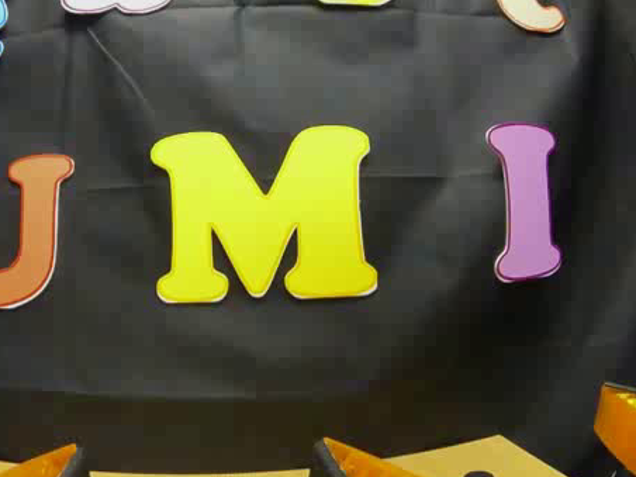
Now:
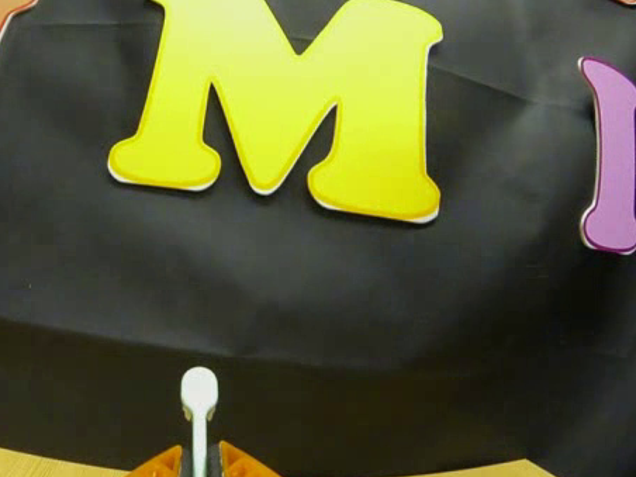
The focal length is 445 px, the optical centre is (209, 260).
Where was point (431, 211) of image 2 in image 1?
[372, 286]
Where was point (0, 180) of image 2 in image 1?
[91, 311]
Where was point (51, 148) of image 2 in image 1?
[115, 285]
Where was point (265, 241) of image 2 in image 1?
[264, 324]
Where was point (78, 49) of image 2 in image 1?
[115, 209]
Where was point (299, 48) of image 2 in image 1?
[265, 189]
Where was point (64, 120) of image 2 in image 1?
[119, 264]
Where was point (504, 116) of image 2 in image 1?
[426, 196]
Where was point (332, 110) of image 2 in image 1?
[294, 232]
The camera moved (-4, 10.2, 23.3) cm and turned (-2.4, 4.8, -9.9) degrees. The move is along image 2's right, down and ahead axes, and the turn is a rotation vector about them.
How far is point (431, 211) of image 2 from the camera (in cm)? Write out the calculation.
Same point in image 1: (372, 286)
Lens distortion: too large to triangulate
Depth ≈ 37.9 cm
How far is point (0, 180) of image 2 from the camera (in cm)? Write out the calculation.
Same point in image 1: (91, 311)
Lens distortion: too large to triangulate
Depth ≈ 36.1 cm
